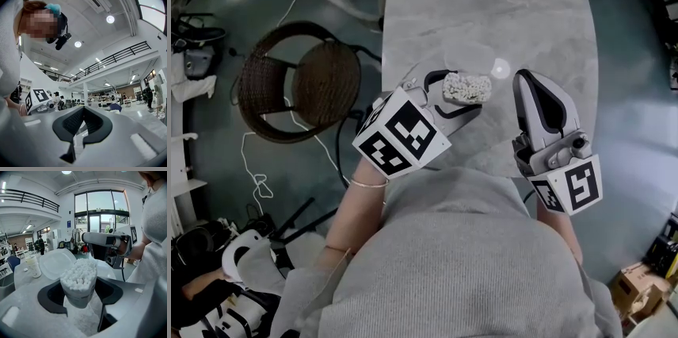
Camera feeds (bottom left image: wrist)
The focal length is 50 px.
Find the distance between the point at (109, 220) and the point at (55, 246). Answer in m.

4.103

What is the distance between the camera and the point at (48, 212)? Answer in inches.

75.4

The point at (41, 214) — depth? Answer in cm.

163.1

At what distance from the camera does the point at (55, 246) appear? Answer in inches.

128.1

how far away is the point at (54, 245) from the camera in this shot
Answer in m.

3.240

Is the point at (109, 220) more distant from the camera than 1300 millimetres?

Yes.

